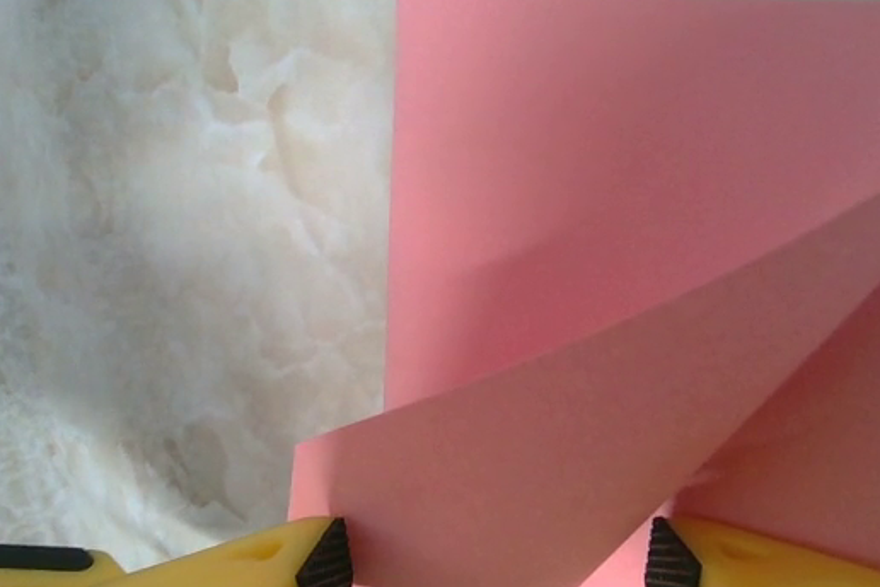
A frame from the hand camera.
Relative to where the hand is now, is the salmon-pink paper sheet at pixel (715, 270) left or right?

Right, as far as I can tell.

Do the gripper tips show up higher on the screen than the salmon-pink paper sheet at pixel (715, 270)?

No.

